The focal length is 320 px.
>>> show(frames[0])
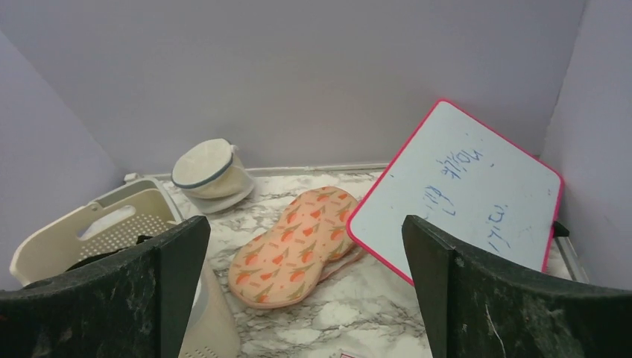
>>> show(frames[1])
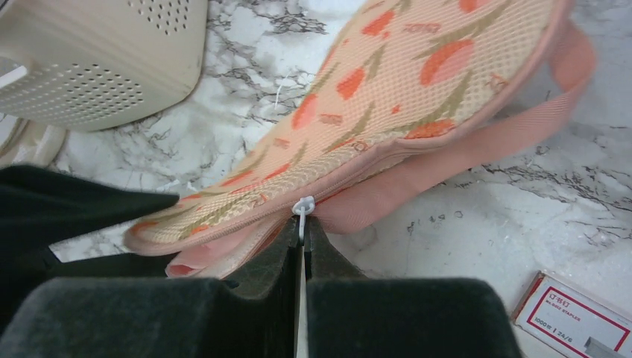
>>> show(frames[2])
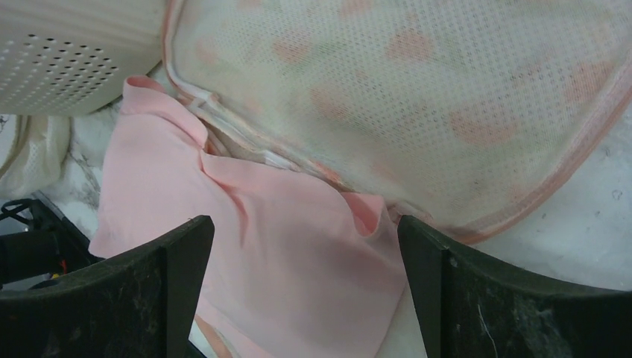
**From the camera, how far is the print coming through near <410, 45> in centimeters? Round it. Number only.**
16

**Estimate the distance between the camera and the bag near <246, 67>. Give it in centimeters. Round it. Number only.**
23

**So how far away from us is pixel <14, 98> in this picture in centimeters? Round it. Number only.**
29

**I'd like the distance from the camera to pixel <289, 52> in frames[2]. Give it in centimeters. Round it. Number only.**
20

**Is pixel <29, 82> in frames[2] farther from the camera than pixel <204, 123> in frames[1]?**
no

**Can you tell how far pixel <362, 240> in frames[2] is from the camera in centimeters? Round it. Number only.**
18

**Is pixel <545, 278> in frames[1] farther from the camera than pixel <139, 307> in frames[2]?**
yes

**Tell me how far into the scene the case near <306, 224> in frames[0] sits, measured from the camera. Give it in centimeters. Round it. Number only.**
66

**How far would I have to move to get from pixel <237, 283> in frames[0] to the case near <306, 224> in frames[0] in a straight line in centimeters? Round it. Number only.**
17

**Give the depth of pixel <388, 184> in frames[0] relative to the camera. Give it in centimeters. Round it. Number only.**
53

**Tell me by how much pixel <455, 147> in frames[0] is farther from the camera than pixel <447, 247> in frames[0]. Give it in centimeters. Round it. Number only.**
52

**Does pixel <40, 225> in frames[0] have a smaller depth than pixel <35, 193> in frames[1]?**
no

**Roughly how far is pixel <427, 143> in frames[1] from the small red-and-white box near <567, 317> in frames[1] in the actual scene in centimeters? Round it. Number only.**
15

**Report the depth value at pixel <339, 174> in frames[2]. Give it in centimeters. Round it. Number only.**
20

